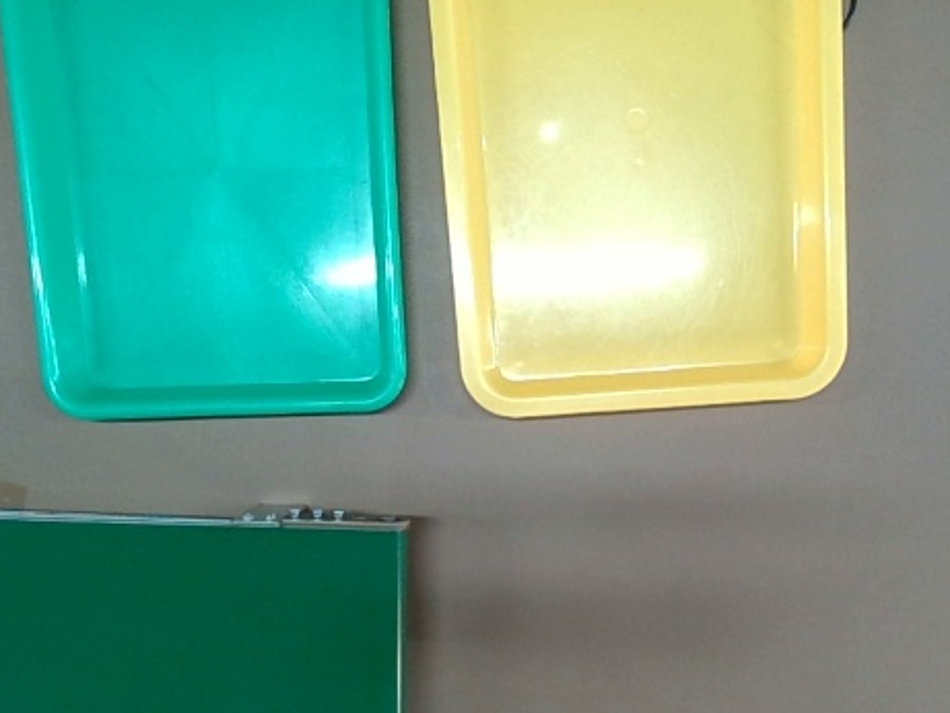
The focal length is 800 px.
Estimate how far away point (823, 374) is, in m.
0.546
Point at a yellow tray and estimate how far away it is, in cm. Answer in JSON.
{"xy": [643, 128], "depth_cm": 54.6}
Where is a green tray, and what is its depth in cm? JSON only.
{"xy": [202, 122], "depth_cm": 54.7}
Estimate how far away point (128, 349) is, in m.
0.569
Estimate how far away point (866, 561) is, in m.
0.590
